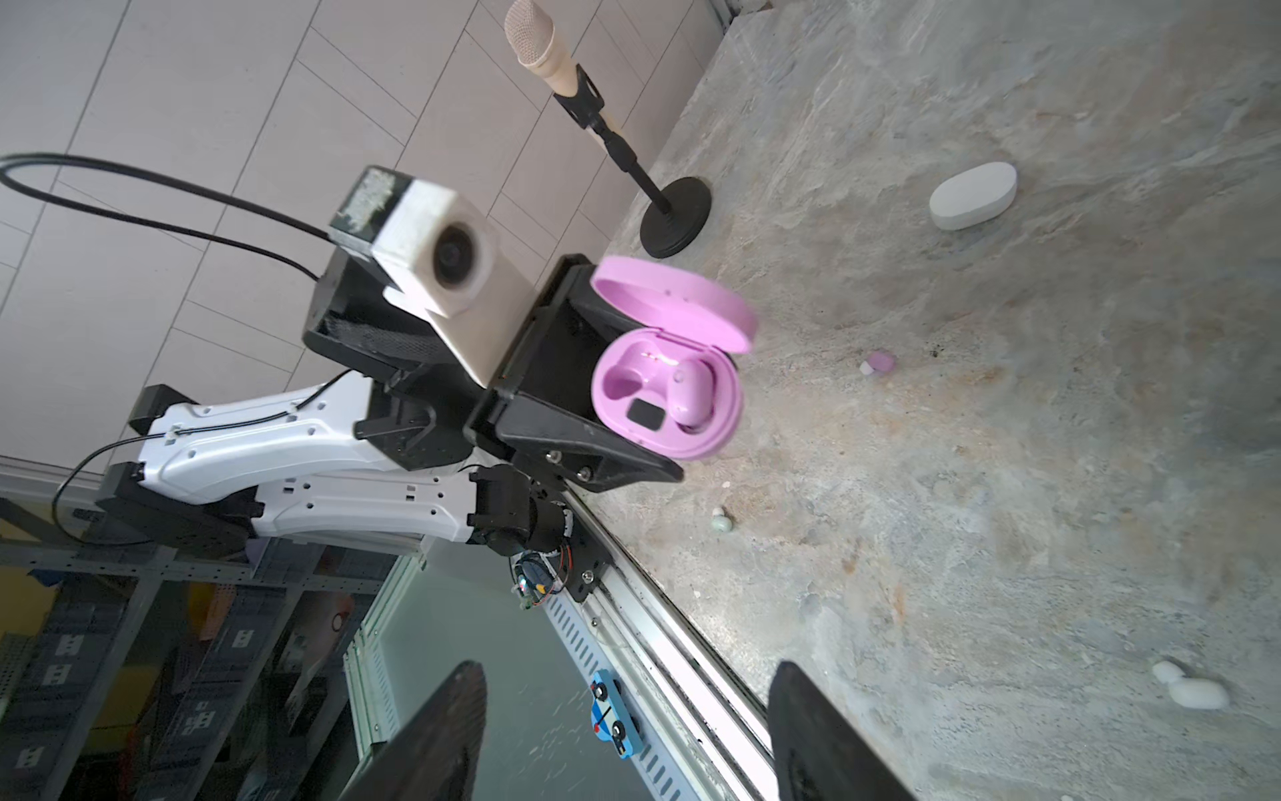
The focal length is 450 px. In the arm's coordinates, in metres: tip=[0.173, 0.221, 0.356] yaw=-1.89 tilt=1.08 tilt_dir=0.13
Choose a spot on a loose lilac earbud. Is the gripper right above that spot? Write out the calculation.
Loose lilac earbud: at (879, 363)
Going straight down, the gripper lands at: (913, 671)
Error right in the picture ≈ 0.032 m (measured parallel to the ground, though from here the point appears left of the landing spot)
Error up in the picture ≈ 0.232 m
Picture right, in the arm's axes = (cos(yaw), sin(yaw)) = (cos(-1.89), sin(-1.89)) = (-0.314, -0.949)
Picture up, in the arm's axes = (-sin(yaw), cos(yaw)) = (0.949, -0.314)
Move = error right × picture right + error up × picture up = 0.032 × (-0.314, -0.949) + 0.232 × (0.949, -0.314) = (0.210, -0.103) m
Goal = tip + move = (0.173, 0.221) + (0.210, -0.103) = (0.383, 0.118) m
Distance to move = √(0.210² + (-0.103)²) = 0.234 m
Lined up (within 0.02 m)? 0.234 ≥ 0.02, so no
